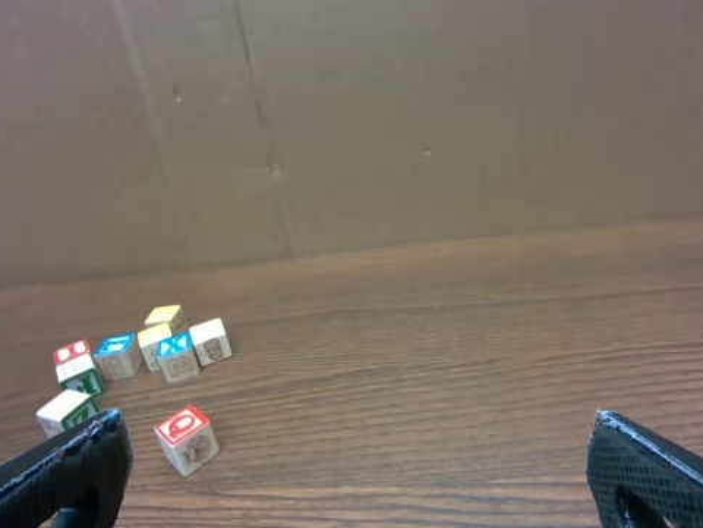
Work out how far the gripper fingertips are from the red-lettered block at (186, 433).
Measured at the fingertips, my distance to the red-lettered block at (186, 433) is 27.9 centimetres.
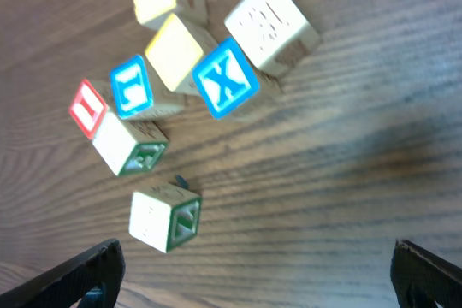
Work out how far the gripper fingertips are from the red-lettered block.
Measured at the fingertips, my distance to the red-lettered block is 15.5 centimetres.
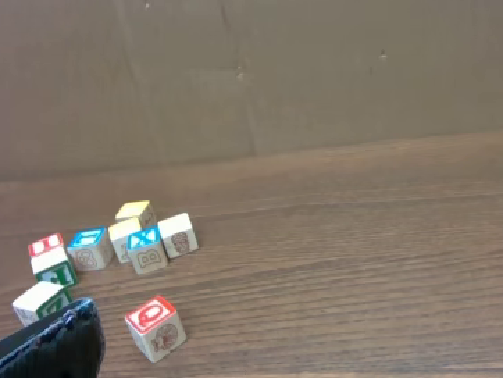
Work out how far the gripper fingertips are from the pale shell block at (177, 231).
Measured at the fingertips, my distance to the pale shell block at (177, 231) is 37.8 centimetres.
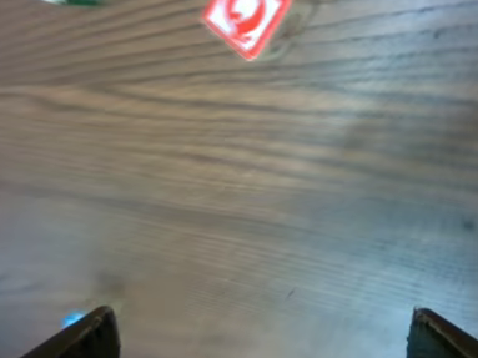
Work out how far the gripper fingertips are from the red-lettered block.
Measured at the fingertips, my distance to the red-lettered block is 11.9 centimetres.
